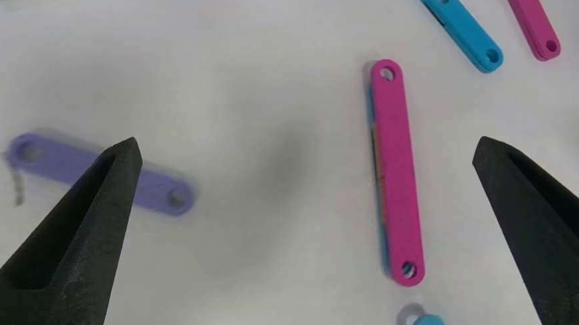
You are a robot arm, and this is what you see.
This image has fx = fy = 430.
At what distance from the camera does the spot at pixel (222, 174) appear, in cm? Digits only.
22.5
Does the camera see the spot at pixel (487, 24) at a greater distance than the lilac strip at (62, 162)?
Yes
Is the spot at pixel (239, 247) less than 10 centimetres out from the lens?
No
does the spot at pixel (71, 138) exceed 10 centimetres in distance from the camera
Yes
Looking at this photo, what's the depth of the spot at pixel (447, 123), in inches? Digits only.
10.7
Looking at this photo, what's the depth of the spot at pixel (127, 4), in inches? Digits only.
9.1
